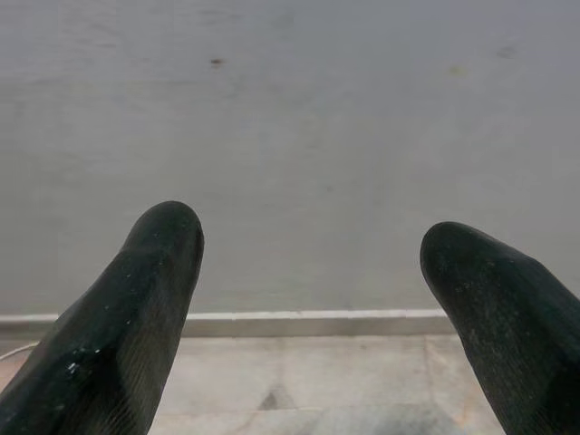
What is the direct line distance between the spot at pixel 466,417 and the spot at pixel 194,79? Answer in inches. Reply in plain English.

Estimated: 34.0 inches.

What is the direct line distance between the spot at pixel 234,95 and the spot at pixel 518,363? Answer in inches. Reply in plain English.

Estimated: 20.1 inches.

What is the direct line distance between the spot at pixel 514,316 and the spot at pixel 503,355? Answer in inches. Reply in plain English.

Estimated: 0.3 inches.

I need to know which is nearer the camera, the spot at pixel 514,316 or the spot at pixel 323,321. Reply in plain English.

The spot at pixel 514,316 sits closer.

how much farther is the spot at pixel 466,417 compared to the spot at pixel 234,95
Answer in inches. Reply in plain English.

Something like 10.9 inches.

camera distance: the spot at pixel 503,355 less than the spot at pixel 194,79? Yes or no?

yes

How far away from the viewer does the spot at pixel 518,363 sit? Answer in inches. Reply in plain English.

About 2.6 inches from the camera.

